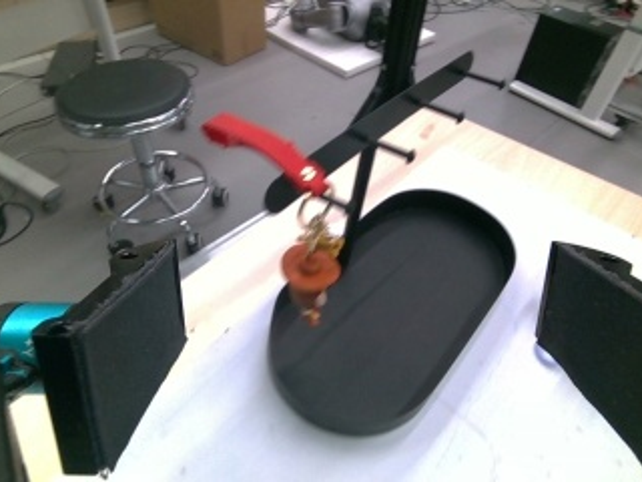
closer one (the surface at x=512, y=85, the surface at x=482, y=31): the surface at x=512, y=85
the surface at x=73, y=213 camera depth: 1.34 meters
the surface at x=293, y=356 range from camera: 0.38 meters
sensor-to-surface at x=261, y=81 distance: 1.97 meters
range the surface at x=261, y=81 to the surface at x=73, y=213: 1.03 meters
